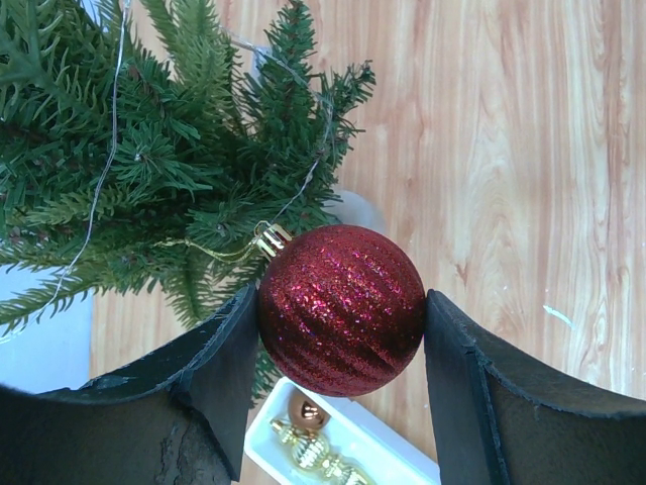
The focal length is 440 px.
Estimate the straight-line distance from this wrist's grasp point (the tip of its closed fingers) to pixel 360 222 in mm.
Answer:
293

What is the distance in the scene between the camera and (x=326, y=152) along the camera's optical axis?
0.18 meters

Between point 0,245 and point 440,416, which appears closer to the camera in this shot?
point 440,416

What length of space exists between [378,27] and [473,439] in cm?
50.4

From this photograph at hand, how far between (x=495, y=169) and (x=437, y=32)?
0.17 m

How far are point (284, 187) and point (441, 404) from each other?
12.0 cm

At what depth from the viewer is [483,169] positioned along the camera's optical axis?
1.458ft

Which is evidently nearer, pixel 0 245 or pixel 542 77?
pixel 0 245

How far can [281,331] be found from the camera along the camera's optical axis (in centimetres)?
13.0

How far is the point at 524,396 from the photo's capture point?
0.07 metres

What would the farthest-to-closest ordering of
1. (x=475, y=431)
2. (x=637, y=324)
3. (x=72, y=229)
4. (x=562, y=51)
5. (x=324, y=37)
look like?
(x=324, y=37) > (x=562, y=51) > (x=637, y=324) > (x=72, y=229) > (x=475, y=431)

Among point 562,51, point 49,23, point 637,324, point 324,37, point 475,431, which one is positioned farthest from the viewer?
point 324,37

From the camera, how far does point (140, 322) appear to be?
0.59 m

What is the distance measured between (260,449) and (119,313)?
286 millimetres

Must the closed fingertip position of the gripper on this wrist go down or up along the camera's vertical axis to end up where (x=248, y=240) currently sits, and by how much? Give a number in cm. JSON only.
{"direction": "up", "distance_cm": 1.9}

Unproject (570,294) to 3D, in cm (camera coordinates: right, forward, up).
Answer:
(23.9, 40.6, -5.0)

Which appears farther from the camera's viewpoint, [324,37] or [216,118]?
[324,37]

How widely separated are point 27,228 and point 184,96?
0.07 metres

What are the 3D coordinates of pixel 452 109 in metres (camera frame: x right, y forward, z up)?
(0.139, 0.461, 0.142)

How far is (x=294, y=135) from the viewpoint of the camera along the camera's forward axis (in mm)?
204

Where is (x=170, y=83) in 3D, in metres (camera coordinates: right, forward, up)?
(-0.057, 0.167, 0.060)

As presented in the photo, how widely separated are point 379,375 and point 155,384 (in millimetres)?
75

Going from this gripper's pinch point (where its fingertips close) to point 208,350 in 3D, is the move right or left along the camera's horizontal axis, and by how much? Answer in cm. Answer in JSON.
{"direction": "left", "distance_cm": 3.1}

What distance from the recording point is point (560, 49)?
425mm

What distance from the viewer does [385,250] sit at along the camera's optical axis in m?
0.14

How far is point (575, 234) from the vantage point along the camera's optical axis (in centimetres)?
40.8

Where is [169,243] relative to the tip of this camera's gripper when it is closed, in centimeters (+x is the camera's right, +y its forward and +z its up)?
(-7.1, 3.6, 1.9)
